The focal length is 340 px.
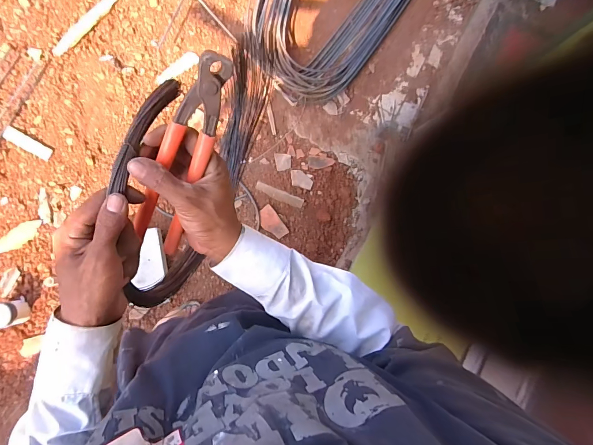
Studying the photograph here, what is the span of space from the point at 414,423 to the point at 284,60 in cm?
144.5

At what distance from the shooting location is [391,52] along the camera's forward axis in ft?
5.416

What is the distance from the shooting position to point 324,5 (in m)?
1.652

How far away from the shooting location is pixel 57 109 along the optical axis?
1.422 m

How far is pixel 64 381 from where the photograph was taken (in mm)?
291

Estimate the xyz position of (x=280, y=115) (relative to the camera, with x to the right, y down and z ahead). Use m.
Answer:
(-0.076, -0.486, 1.559)

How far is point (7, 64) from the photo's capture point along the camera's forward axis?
141.2 centimetres

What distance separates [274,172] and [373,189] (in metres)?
0.464

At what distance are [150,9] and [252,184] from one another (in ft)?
3.025

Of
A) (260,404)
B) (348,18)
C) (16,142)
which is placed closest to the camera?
(260,404)

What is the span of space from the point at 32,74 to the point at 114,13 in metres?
0.452

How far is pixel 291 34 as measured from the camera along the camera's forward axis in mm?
1579

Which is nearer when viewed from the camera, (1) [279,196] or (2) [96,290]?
(2) [96,290]

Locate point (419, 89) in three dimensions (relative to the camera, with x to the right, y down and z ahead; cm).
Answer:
(57.0, -62.4, 165.0)

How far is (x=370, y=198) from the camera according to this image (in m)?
1.616

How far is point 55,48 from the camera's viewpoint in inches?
57.01

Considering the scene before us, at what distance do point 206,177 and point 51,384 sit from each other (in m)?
0.234

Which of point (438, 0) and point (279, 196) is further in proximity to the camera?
point (438, 0)

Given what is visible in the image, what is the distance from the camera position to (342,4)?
5.388 feet

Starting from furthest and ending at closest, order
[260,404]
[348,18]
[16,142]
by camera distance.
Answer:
[348,18] > [16,142] > [260,404]

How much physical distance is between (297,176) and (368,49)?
68.0cm

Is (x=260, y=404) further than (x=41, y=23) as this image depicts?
No

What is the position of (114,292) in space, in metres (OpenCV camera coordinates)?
(-0.167, 0.064, 0.303)
